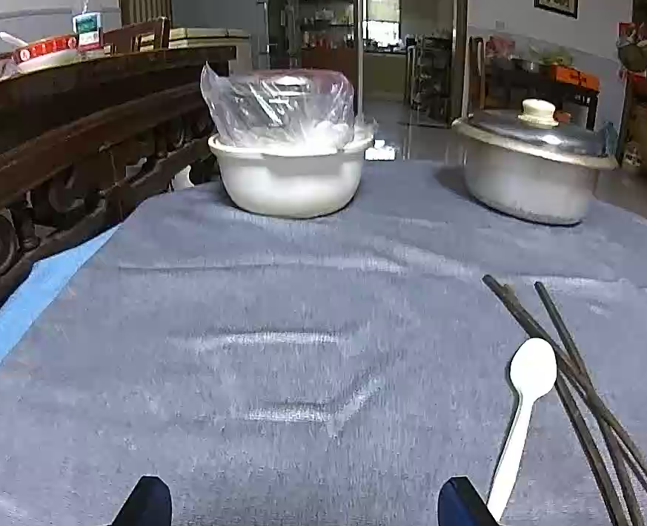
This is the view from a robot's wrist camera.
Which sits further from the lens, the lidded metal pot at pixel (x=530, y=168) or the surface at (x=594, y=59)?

The surface at (x=594, y=59)

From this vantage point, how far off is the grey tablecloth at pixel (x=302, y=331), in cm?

31.3 centimetres

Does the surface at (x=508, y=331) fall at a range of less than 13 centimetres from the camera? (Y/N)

N

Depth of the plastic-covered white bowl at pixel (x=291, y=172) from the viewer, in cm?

45.7 centimetres

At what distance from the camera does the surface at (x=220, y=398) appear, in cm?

25.3 centimetres

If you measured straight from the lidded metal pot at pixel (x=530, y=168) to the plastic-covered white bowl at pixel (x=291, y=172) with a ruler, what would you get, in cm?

27.2 centimetres

